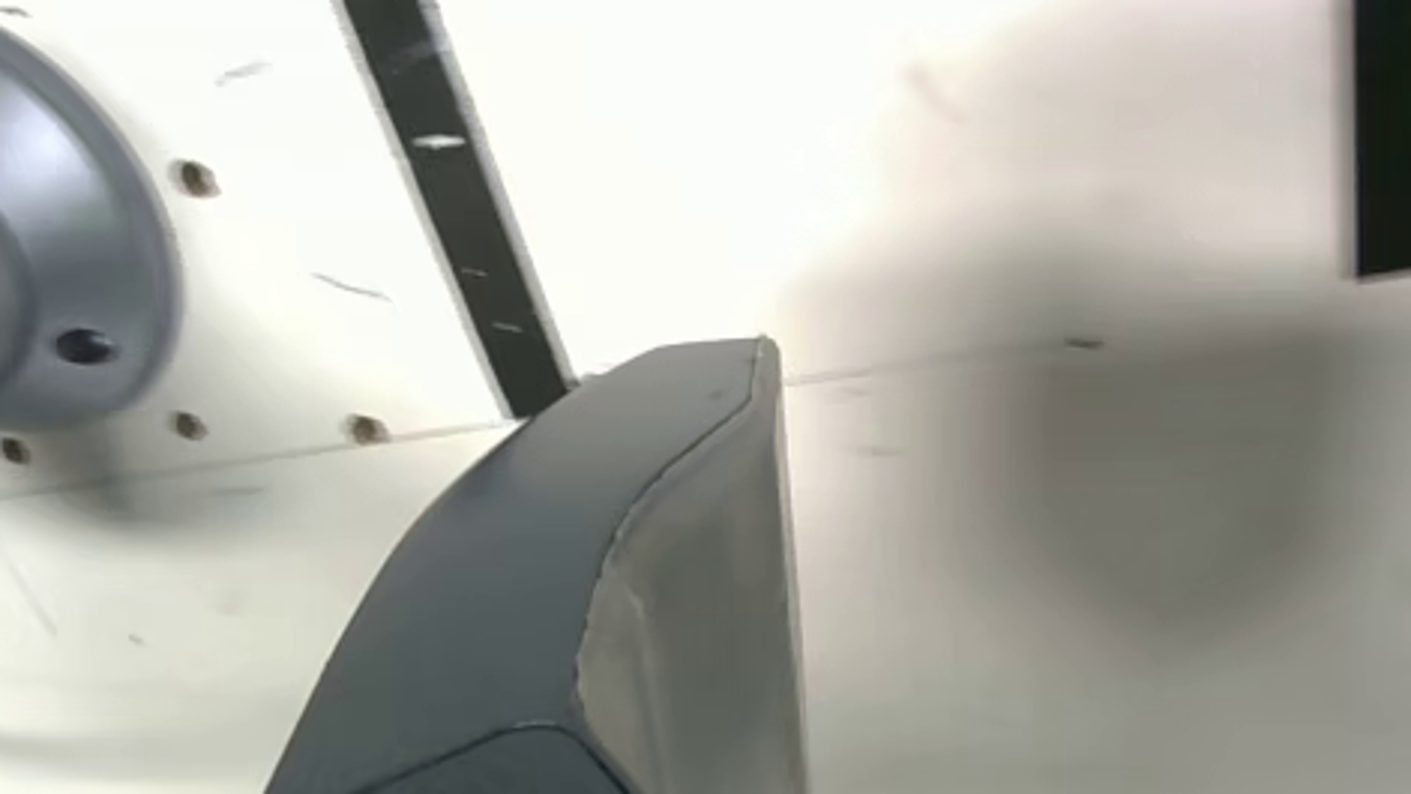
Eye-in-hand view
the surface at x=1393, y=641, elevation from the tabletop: 0.0 centimeters.
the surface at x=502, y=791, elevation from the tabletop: 18.9 centimeters.
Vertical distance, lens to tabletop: 23.5 centimeters.
